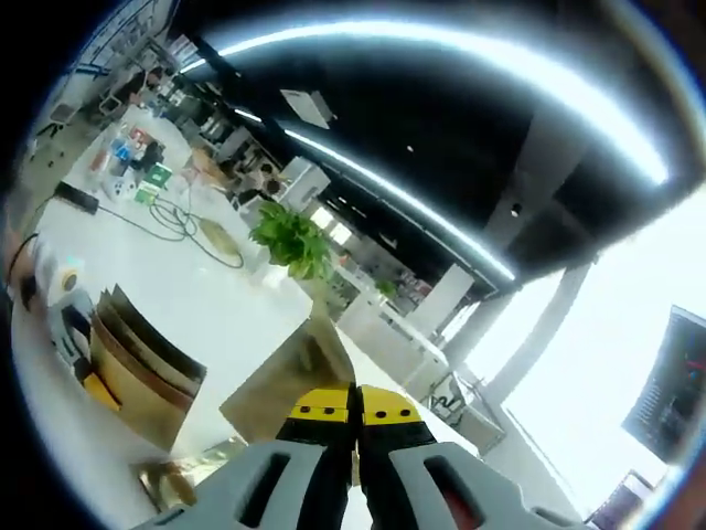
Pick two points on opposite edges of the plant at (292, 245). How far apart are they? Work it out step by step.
True size ~ 20.1 cm
Opposite edges: (279, 265), (310, 220)
Size in pixels = sqrt((310 - 279)**2 + (265 - 220)**2) = 55 px
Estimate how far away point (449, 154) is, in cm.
253.5
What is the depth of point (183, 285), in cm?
43.7
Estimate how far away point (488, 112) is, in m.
1.591
